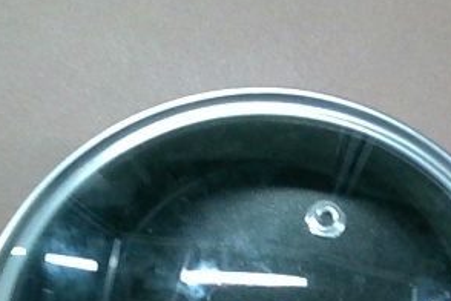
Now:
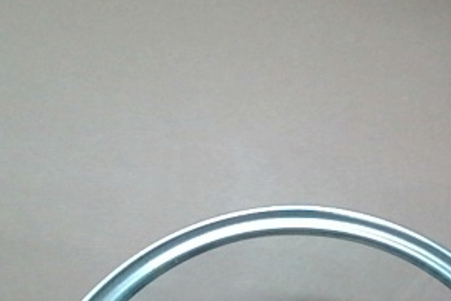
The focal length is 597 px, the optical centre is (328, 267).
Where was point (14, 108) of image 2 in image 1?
out of view
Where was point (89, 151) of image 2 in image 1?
out of view
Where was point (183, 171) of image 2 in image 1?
out of view
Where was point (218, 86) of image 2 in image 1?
out of view
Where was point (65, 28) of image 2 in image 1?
out of view
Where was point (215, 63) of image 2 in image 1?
out of view
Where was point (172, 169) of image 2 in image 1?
out of view
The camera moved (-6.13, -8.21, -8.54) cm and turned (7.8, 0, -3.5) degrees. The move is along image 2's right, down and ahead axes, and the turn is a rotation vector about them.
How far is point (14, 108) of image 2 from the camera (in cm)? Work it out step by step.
In image 1: out of view, so can't triangulate
Depth ≈ 34.3 cm
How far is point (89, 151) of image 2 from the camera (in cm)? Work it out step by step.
In image 1: out of view, so can't triangulate
Depth ≈ 34.4 cm
